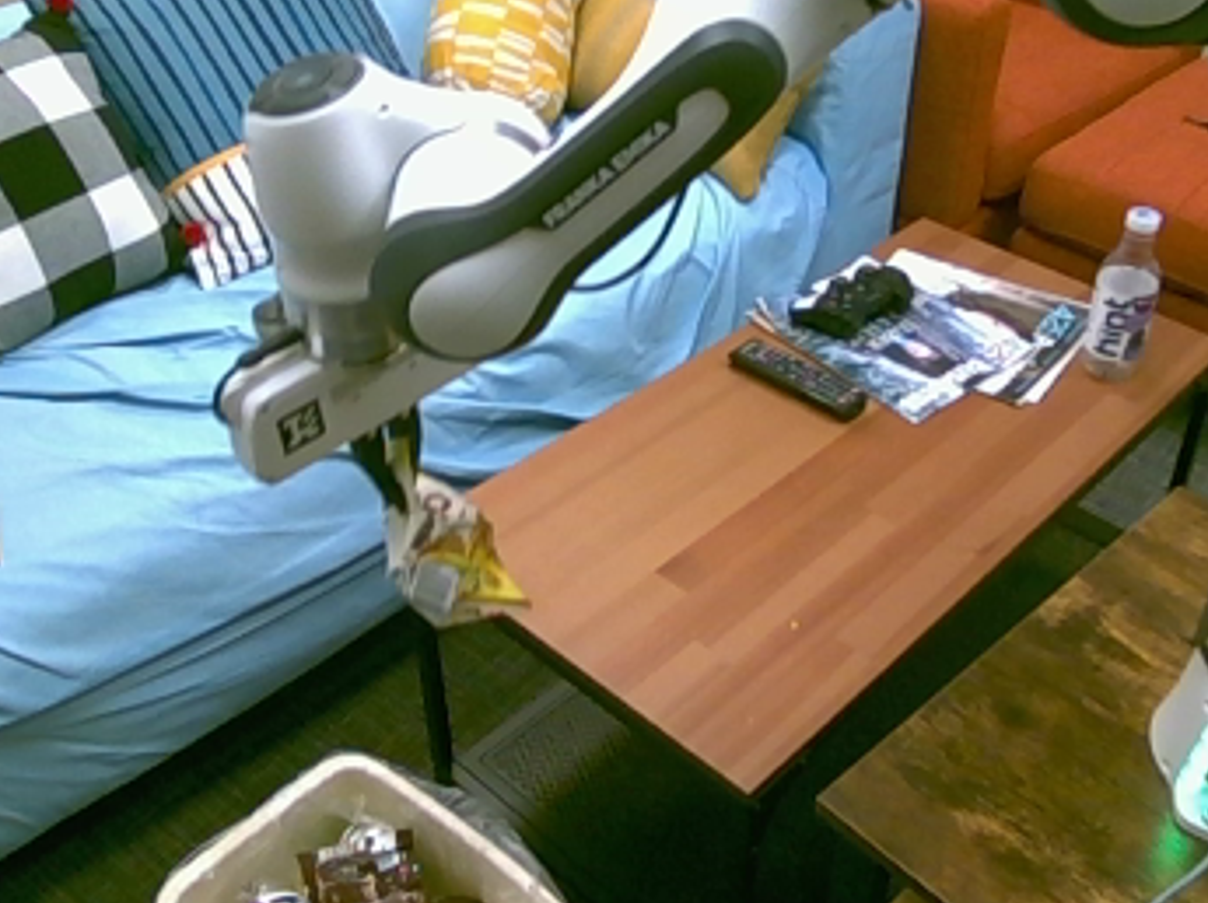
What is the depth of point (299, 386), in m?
0.87
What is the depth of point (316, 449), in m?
0.91
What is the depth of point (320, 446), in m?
0.91
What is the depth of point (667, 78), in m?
0.69
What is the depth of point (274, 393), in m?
0.86
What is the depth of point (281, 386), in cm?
86.2
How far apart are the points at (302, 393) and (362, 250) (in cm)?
11.3
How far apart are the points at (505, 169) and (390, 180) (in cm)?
7.7
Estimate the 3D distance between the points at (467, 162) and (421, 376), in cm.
21.5
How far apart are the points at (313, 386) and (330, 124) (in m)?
0.19
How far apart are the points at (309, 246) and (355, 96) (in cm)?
9.6
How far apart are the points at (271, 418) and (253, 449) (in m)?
0.02
